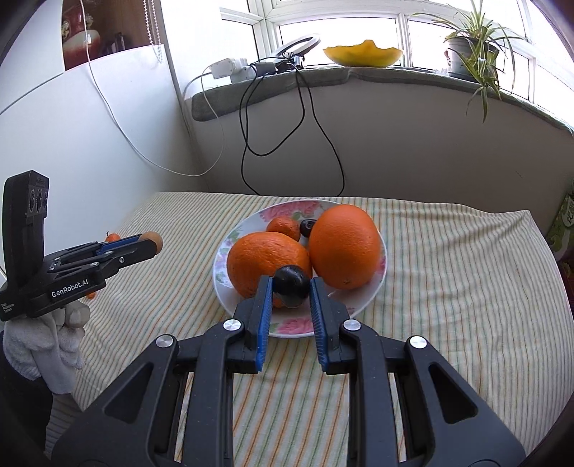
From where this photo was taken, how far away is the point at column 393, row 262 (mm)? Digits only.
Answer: 225
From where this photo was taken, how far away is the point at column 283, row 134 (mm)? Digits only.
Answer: 482
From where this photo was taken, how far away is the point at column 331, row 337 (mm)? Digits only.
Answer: 71
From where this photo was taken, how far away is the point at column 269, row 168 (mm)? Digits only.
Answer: 555
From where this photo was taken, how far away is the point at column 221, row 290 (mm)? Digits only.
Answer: 200
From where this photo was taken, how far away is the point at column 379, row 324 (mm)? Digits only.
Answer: 174
